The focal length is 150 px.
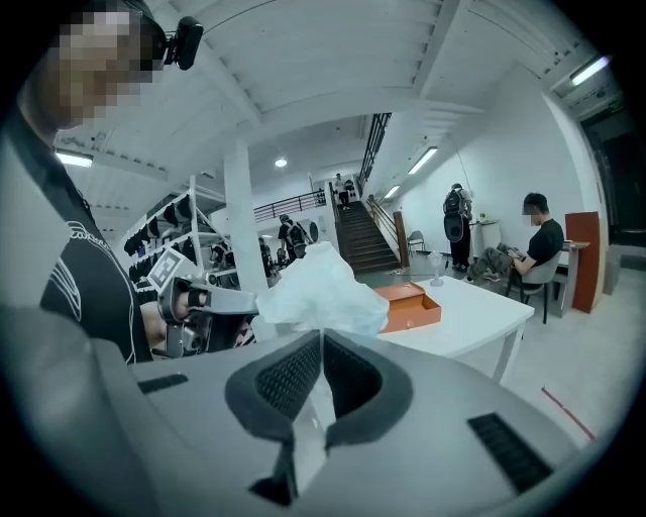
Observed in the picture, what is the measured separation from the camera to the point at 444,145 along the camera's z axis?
2221 mm

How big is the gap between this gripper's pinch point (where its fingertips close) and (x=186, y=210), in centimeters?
162.8

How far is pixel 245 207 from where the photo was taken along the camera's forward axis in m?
1.59

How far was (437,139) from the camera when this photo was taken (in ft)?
7.28

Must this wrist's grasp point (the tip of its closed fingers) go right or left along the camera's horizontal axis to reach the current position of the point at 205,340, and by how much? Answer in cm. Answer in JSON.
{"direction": "left", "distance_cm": 17.1}

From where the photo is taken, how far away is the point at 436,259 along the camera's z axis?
0.69 meters

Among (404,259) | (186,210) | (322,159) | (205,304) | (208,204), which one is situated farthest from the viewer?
(322,159)

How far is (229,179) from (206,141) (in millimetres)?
888

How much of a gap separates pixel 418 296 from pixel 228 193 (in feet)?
6.45

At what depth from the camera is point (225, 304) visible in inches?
6.64

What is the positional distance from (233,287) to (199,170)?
98.36 inches

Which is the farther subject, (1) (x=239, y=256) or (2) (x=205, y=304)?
(1) (x=239, y=256)

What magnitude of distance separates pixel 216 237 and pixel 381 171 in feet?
12.72

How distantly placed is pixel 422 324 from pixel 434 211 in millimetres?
4012

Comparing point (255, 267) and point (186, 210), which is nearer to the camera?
point (186, 210)

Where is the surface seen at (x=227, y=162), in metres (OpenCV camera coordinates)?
(-1.151, -1.139, 1.486)

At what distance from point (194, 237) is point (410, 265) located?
12.493ft

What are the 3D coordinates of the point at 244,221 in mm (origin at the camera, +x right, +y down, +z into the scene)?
(-873, -388, 1567)

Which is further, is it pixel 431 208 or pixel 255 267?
pixel 431 208

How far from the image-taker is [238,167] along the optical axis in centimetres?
149.6

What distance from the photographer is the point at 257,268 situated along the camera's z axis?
5.503ft

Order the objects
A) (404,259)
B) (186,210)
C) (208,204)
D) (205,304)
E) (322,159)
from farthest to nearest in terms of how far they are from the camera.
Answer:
1. (322,159)
2. (404,259)
3. (208,204)
4. (186,210)
5. (205,304)

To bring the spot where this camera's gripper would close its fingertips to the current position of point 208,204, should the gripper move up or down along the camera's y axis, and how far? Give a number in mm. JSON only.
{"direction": "up", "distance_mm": 653}

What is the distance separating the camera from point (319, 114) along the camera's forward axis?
4.536 feet

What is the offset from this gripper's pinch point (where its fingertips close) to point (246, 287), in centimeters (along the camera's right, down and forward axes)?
(-84.0, 28.9, 146.4)

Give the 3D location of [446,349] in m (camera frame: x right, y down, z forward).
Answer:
(0.314, 0.238, 0.288)

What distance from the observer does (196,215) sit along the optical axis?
1117mm
